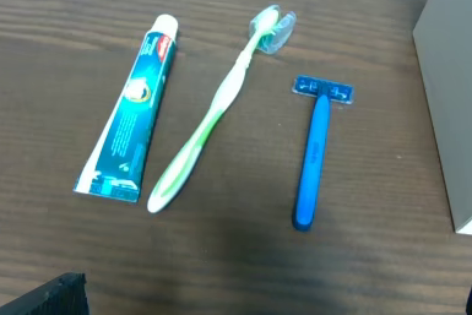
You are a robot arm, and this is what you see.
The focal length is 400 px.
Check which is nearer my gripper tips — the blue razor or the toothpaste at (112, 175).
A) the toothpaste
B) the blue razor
A
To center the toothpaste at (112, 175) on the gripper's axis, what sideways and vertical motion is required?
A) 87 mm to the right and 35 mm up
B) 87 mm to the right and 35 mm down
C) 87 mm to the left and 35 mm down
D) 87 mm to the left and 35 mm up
C
